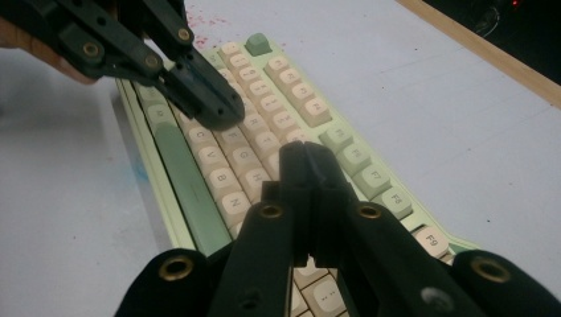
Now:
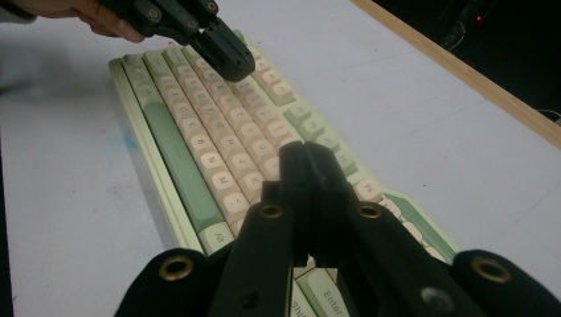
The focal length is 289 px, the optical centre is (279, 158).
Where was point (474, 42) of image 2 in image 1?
[509, 29]
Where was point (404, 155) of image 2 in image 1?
[460, 180]
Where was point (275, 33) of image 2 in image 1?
[302, 33]
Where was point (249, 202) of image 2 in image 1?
hidden
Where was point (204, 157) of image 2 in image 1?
[226, 198]
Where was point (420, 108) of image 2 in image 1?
[473, 120]
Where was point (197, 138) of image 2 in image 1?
[217, 172]
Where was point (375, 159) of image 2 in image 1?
[426, 187]
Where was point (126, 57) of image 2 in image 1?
hidden
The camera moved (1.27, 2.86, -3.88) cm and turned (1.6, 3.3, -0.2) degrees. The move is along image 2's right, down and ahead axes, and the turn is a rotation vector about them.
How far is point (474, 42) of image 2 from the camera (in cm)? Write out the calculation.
Same point in image 1: (509, 29)
Lens distortion: small
Corrected for the turn = (509, 29) rotated by (-1.6, -3.3, 0.2) degrees = (481, 44)
Disparity in x = 481 - 474 = 7 px, too small to triangulate
Depth by eye ≈ 165.2 cm
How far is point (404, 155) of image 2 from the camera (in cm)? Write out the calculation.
Same point in image 1: (460, 180)
Lens distortion: small
Corrected for the turn = (460, 180) rotated by (-1.6, -3.3, 0.2) degrees = (438, 188)
Disparity in x = 438 - 404 = 34 px
Pixels from centre = 438 - 279 = 159 px
Depth = (focal length × move right - pixels from centre × move ahead) / disparity = (289 × 1.27 - 159 × (-3.88)) / 34 = (367.03 - (-616.92)) / 34 = 983.95 / 34 = 28.9 cm
